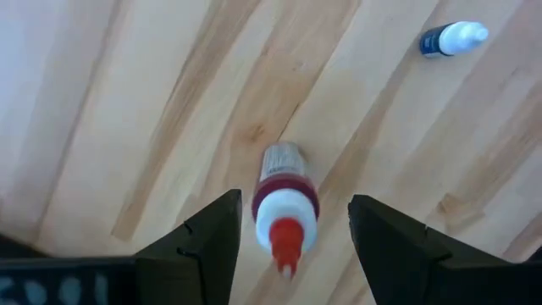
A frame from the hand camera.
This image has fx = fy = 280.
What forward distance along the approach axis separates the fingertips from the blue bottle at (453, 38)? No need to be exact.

7 centimeters

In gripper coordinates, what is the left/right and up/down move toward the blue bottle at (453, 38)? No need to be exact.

9 centimeters to the right and 6 centimeters up

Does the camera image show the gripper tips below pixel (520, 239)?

no

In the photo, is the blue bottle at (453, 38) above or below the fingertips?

above

